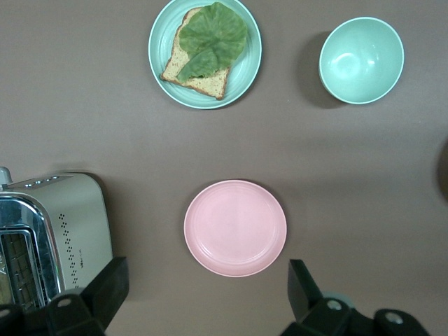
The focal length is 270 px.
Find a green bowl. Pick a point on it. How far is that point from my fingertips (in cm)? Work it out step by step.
Where the fingertips would meet: at (209, 273), depth ≈ 16.4 cm
Green bowl: at (361, 61), depth ≈ 47.6 cm
Forward = object depth − fingertip depth = 47.6 − 16.4 = 31.2 cm
Right of the fingertips ≈ 25.0 cm
Down from the fingertips ≈ -25.6 cm
Total distance = √(forward² + right² + down²) = √(31.2² + 25.0² + (-25.6)²) = 47.5 cm
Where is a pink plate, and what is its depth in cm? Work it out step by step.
Location: (235, 222)
Opposite edges: (184, 228), (286, 228)
Size in pixels = 286 − 184 = 102 px
Physical size ≈ 20.0 cm
Depth = focal length × physical size ÷ size in pixels = 270 × 20.0 ÷ 102 = 52.9 cm
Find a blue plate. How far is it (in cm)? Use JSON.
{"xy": [245, 69], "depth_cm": 48.8}
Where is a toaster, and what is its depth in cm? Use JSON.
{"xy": [54, 236], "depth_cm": 38.7}
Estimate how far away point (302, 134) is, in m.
0.512
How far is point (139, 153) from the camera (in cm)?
53.2
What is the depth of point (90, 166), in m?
0.540
